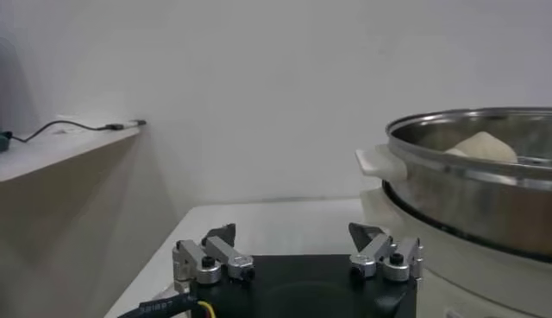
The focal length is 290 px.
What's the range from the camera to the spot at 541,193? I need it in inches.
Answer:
~8 in
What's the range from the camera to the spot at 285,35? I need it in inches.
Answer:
~23 in
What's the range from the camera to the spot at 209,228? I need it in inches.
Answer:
~24 in
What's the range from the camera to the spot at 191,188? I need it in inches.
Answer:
~28 in
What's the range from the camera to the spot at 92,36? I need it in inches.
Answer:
~25 in
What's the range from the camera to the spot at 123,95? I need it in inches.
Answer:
~26 in
